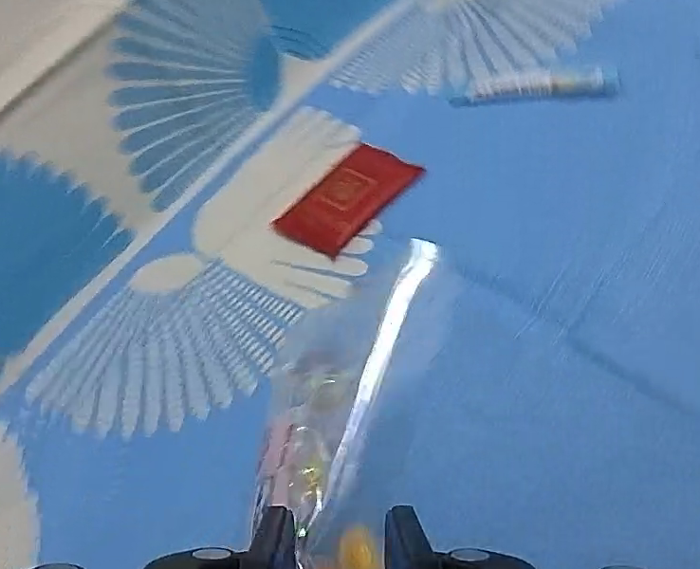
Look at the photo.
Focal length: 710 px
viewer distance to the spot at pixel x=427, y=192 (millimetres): 390
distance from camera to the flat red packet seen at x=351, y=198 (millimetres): 408
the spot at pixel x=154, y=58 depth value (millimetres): 424
